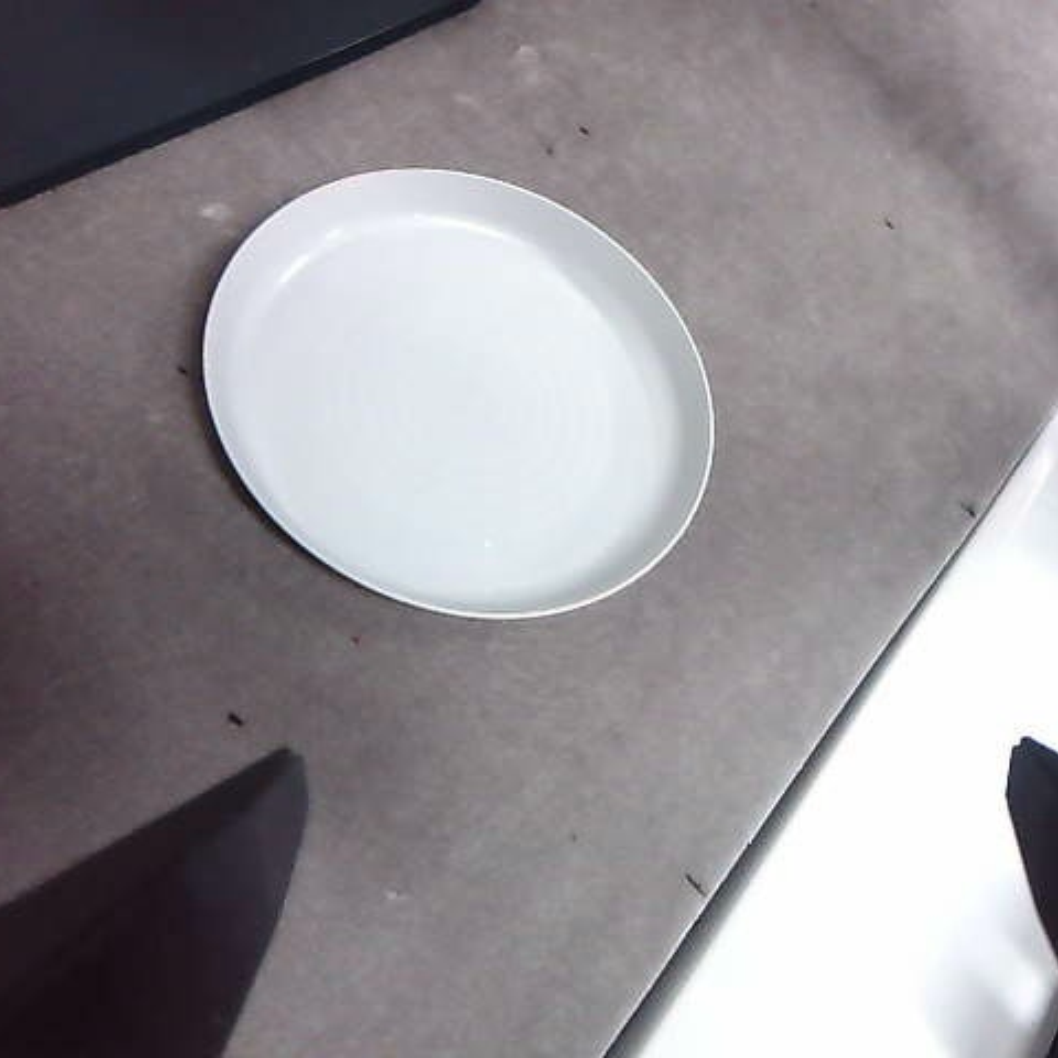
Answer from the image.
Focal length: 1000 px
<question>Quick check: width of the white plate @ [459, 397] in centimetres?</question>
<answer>Roughly 19.0 centimetres.</answer>
